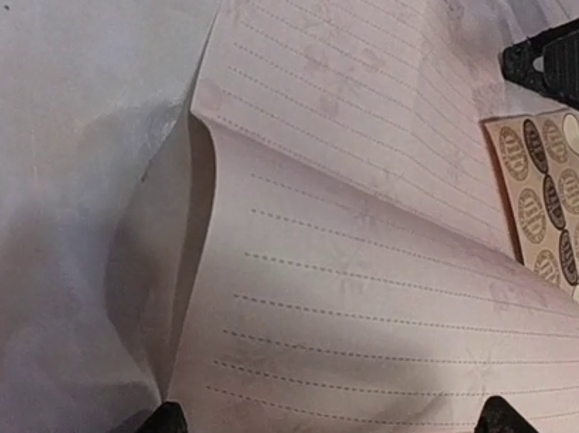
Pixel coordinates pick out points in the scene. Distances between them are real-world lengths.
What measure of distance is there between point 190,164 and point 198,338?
0.041 m

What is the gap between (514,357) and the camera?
11.6 centimetres

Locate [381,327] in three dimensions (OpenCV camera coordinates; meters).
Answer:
(0.019, 0.023, 0.101)

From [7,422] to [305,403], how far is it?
0.201ft

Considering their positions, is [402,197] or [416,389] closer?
[416,389]

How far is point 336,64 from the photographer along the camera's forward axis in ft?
0.489

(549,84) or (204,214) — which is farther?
(549,84)

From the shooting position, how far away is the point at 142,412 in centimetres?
9.9

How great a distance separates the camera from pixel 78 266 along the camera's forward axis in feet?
0.319

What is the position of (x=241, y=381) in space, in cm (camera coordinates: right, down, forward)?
(-1.0, 3.4, 9.9)

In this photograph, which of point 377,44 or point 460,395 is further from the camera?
point 377,44

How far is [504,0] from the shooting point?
0.234 metres

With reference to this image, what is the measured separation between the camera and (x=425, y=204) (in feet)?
0.533

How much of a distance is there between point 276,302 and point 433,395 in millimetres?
44

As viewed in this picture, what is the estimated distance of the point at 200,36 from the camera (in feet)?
0.402

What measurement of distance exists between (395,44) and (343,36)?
26mm

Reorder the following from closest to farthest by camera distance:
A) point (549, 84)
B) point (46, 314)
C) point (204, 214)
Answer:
point (46, 314) → point (204, 214) → point (549, 84)

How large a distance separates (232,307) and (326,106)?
0.073m

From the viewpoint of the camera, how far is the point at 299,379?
0.100 m

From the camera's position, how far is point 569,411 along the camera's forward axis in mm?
122

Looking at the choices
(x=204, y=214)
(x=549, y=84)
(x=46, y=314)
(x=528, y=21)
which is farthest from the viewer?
(x=528, y=21)

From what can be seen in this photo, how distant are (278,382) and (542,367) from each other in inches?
2.89

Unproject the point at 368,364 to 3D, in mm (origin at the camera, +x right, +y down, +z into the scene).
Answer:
(16, 31, 101)
